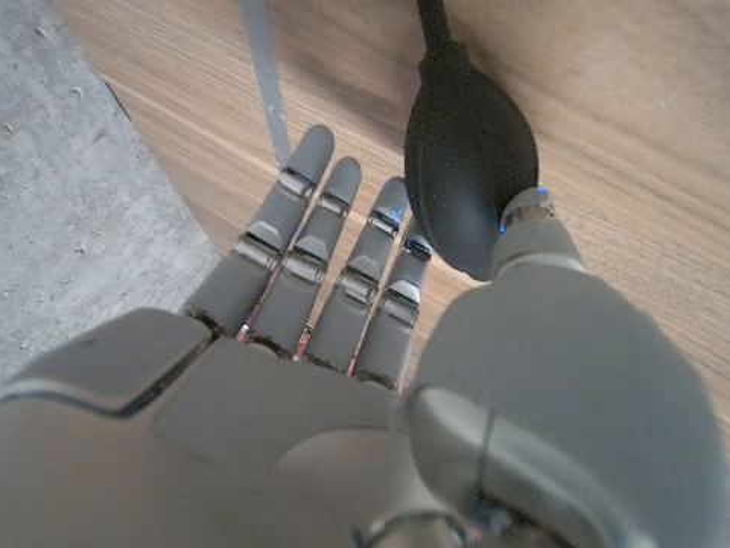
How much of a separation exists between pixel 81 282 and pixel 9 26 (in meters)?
0.250

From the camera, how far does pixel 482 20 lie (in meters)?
0.132

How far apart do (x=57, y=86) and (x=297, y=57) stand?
0.261 metres

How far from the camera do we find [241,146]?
28.9 cm

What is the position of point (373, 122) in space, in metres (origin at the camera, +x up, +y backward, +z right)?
(0.080, -0.197, 0.004)

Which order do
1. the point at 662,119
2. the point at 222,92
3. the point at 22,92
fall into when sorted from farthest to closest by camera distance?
the point at 22,92 → the point at 222,92 → the point at 662,119

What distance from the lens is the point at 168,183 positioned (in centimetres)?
45.4

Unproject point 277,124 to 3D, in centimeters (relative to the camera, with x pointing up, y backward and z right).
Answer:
(9.8, -24.0, -6.3)

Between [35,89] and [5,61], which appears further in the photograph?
[35,89]

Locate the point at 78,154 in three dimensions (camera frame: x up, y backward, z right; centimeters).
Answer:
(11.2, -32.8, -29.3)

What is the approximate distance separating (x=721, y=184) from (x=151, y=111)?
405mm

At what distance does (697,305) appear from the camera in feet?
0.614

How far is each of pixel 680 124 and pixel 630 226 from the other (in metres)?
0.051

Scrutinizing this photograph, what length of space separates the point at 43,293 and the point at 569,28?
19.70 inches

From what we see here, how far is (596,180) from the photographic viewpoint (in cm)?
16.0

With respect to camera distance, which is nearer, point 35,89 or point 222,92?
point 222,92

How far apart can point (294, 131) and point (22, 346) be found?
1.312 feet

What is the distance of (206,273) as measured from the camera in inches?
25.25

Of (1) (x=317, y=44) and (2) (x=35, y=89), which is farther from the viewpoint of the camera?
(2) (x=35, y=89)

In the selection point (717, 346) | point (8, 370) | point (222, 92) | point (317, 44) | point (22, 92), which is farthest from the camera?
point (8, 370)

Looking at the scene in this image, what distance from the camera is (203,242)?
591 mm

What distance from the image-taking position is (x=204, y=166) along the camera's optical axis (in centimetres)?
35.8

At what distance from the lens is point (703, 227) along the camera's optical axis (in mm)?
154
